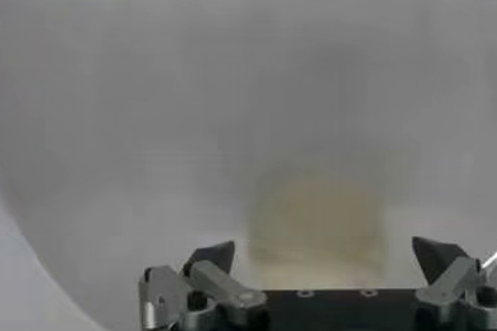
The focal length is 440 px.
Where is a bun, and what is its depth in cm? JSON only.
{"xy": [317, 215], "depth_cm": 25.6}
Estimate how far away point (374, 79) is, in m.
0.26
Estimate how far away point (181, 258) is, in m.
0.23
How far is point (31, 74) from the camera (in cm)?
19.9
